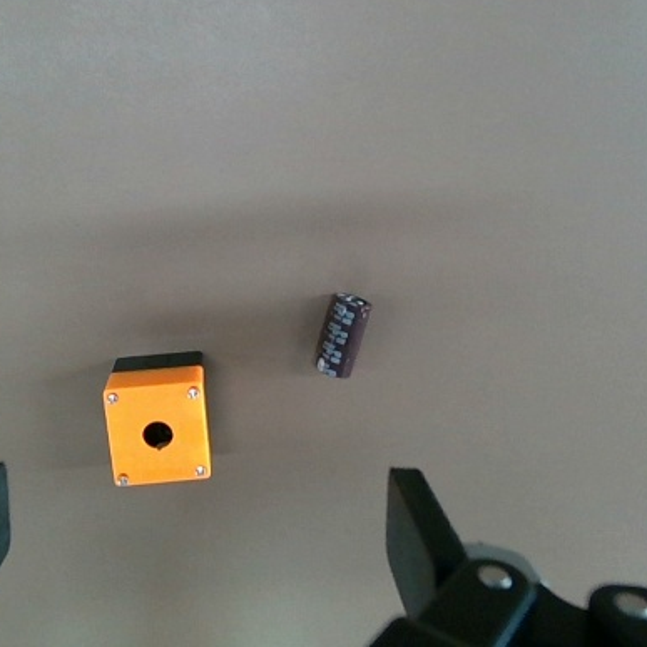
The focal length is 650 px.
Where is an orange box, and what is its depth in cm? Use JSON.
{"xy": [154, 392], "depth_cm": 46.7}
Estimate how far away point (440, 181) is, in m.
0.505
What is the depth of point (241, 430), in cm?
54.4
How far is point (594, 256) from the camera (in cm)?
52.6
